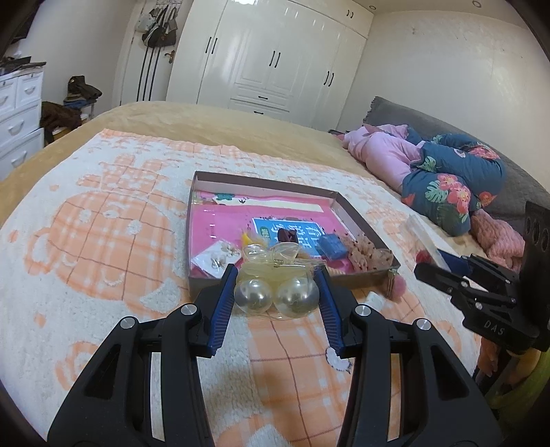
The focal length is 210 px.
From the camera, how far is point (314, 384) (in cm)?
14.4

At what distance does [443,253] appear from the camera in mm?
160

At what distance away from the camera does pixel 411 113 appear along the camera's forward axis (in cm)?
151.1

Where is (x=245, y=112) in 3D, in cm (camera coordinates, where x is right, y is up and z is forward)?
(-22.3, 80.9, 146.4)

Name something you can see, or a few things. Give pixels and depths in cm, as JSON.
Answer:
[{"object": "shallow brown cardboard tray", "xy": [203, 193], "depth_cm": 35.6}, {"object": "blue box", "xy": [332, 248], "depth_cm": 29.5}]

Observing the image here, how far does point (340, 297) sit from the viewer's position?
0.283 feet

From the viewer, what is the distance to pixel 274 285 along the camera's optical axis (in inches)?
3.89

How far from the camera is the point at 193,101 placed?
6.977 ft

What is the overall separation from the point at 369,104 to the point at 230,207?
2679mm

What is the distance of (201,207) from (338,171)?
1.876 feet

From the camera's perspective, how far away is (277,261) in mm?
107

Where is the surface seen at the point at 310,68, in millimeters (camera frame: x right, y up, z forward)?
(466, 1956, 2230)

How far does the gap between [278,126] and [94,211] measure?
1256 mm

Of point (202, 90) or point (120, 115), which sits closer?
point (120, 115)

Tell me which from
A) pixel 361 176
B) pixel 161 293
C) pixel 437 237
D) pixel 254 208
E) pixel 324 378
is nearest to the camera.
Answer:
pixel 324 378

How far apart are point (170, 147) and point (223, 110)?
3.346 feet

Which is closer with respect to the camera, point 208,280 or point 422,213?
point 208,280

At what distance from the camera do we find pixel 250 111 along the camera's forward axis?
2.410m
